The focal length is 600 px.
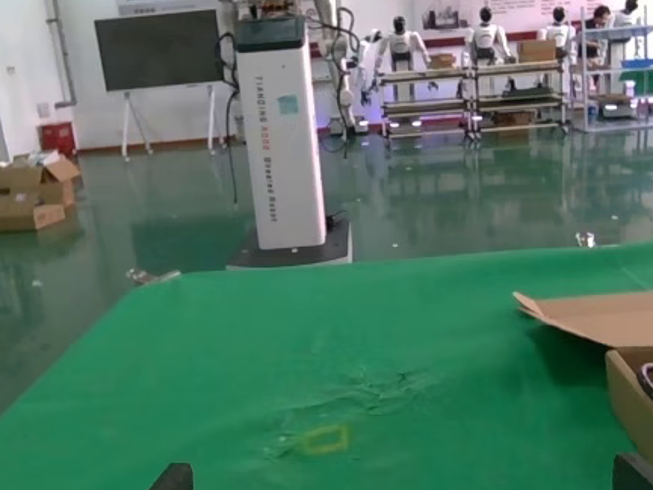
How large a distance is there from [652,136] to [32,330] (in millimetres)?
5156

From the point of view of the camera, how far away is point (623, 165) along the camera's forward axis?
173.67 inches

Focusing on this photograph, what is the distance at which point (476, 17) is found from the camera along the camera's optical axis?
6.444m

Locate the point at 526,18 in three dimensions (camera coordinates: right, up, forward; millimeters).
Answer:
(2250, 2538, 6432)

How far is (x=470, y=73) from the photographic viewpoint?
577.8 cm

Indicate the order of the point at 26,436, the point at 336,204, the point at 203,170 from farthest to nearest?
the point at 203,170, the point at 336,204, the point at 26,436

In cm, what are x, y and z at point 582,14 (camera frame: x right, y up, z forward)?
(283.2, 254.7, 628.6)

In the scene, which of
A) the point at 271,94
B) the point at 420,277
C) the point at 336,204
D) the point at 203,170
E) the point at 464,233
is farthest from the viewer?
the point at 203,170

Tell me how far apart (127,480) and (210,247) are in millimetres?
3388

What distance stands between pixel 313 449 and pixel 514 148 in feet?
16.678

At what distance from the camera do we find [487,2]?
21.062 feet

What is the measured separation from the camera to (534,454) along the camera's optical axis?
0.461 m

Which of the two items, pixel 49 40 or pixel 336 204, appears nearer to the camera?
pixel 336 204

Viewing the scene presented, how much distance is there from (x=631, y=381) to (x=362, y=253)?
9.229ft

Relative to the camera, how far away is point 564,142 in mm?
5233

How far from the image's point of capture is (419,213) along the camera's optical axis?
3.797m

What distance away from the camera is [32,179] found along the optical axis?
488.0 centimetres

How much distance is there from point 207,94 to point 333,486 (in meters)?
6.789

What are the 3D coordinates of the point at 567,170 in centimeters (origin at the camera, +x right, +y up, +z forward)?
(185.1, 57.5, 443.9)

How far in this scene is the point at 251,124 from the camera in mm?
2687

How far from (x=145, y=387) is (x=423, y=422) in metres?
0.290

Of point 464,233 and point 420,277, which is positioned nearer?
point 420,277

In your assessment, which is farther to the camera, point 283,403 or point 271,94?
point 271,94
